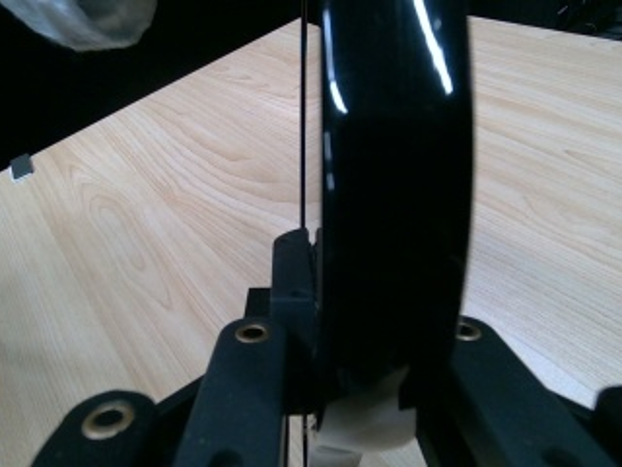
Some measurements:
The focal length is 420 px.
The surface at (x=615, y=150) or the surface at (x=543, y=353): which one is nearer the camera? Answer in a sentence. Comparing the surface at (x=615, y=150) and the surface at (x=543, y=353), the smaller distance from the camera belongs to the surface at (x=543, y=353).
distance camera the surface at (x=401, y=419)
Report lengths in centimeters. Answer in a sentence. The surface at (x=401, y=419) sits 6.9 cm from the camera.
Identify whichever of the surface at (x=197, y=298) and the surface at (x=197, y=135) lies farther from the camera. Answer in a sentence. Of the two, the surface at (x=197, y=298) and the surface at (x=197, y=135), the farther is the surface at (x=197, y=135).
depth of the surface at (x=286, y=185)
Report lengths in centimeters. Answer in a sentence. The depth of the surface at (x=286, y=185) is 35.0 cm.
Can you tell how far the surface at (x=234, y=372) is from the camera, in centimeters? Answer in a sentence. Measured from the camera, the surface at (x=234, y=372) is 6.5 cm away.
